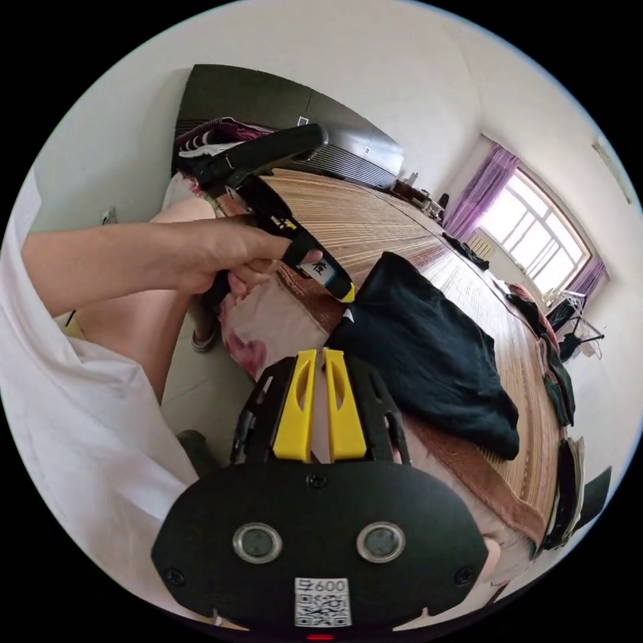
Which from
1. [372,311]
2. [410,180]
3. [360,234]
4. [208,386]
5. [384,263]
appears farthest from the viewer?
[410,180]

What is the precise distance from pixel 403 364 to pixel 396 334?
5.6 centimetres

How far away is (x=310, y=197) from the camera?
651 mm

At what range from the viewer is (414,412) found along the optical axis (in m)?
0.240

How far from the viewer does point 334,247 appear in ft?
1.455

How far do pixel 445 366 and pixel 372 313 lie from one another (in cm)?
17.5

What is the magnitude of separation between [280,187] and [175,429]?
1.132 metres

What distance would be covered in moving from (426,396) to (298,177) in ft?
3.760

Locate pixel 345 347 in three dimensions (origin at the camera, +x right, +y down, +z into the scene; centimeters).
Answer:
(3.9, 2.6, 26.5)

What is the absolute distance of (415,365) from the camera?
0.920ft

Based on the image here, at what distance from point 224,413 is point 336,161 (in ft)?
7.045

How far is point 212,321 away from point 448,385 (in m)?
0.946

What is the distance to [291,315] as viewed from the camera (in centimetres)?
30.7

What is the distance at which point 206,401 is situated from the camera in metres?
0.757

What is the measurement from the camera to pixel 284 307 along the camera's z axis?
312mm

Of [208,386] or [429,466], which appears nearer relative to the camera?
[429,466]

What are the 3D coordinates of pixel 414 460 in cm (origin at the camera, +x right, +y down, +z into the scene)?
(13.8, 18.8, 21.0)

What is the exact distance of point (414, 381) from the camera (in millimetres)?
260

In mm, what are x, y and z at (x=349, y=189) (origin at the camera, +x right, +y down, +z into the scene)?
(210, -927, 1047)

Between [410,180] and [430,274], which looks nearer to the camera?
[430,274]

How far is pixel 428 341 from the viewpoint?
0.325m

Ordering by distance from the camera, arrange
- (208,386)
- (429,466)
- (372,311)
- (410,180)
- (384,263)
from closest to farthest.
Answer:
(429,466)
(372,311)
(384,263)
(208,386)
(410,180)

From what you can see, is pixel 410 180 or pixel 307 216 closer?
pixel 307 216
